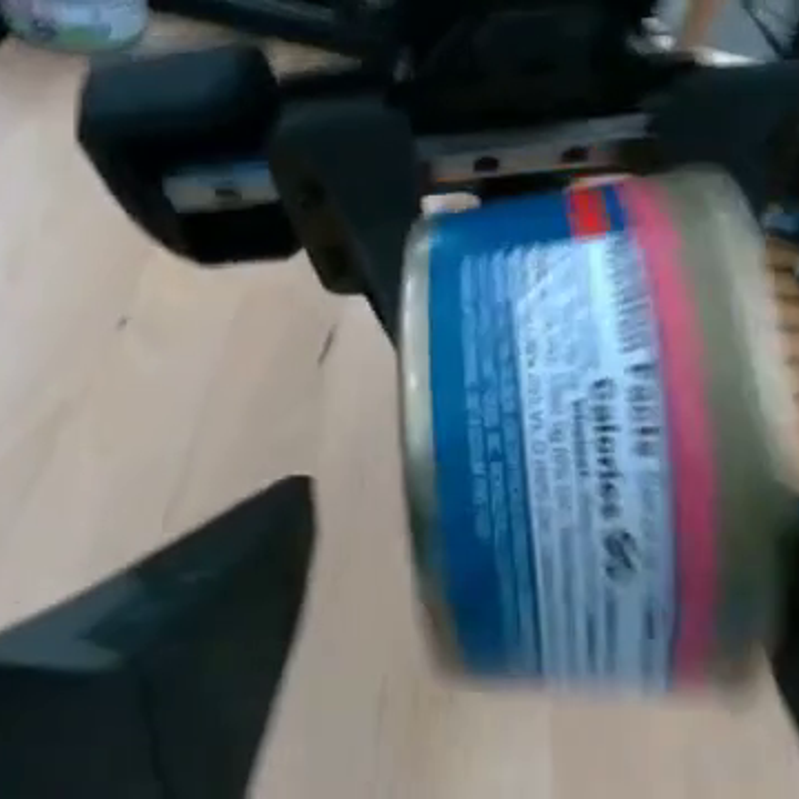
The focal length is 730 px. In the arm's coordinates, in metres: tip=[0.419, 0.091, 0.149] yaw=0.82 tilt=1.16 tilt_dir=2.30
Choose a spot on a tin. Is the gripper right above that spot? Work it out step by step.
Tin: at (591, 422)
Going straight down, the gripper lands at: (515, 523)
Error right in the picture ≈ 0.002 m
Error up in the picture ≈ -0.004 m
Picture right, in the arm's axes = (cos(yaw), sin(yaw)) = (cos(0.82), sin(0.82)) = (0.682, 0.731)
Picture up, in the arm's axes = (-sin(yaw), cos(yaw)) = (-0.731, 0.682)
Move = error right × picture right + error up × picture up = 0.002 × (0.682, 0.731) + (-0.004) × (-0.731, 0.682) = (0.004, -0.001) m
Goal = tip + move = (0.419, 0.091) + (0.004, -0.001) = (0.423, 0.090) m
Distance to move = √(0.004² + (-0.001)²) = 0.004 m
Lined up (within 0.02 m)? 0.004 < 0.02, so yes
